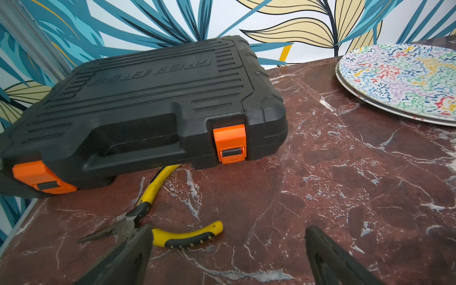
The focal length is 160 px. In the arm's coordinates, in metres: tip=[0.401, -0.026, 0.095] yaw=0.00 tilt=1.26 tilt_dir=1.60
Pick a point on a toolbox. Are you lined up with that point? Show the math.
Toolbox: at (148, 98)
Going straight down, the gripper lands at: (235, 263)
Offset right in the image ≈ -0.109 m
Offset up in the image ≈ 0.162 m
Image right, in the arm's axes = (cos(yaw), sin(yaw)) = (cos(0.00), sin(0.00)) = (1.000, 0.000)
Image up, in the arm's axes = (-sin(yaw), cos(yaw)) = (0.000, 1.000)
Move = offset right · image right + offset up · image up = -0.109 · (1.000, 0.000) + 0.162 · (0.000, 1.000) = (-0.109, 0.162) m
Goal = tip + move = (0.401, -0.026) + (-0.109, 0.162) = (0.292, 0.136) m
Length of the move = √((-0.109)² + 0.162²) = 0.195 m
Lined up (within 0.02 m)? 0.195 ≥ 0.02, so no
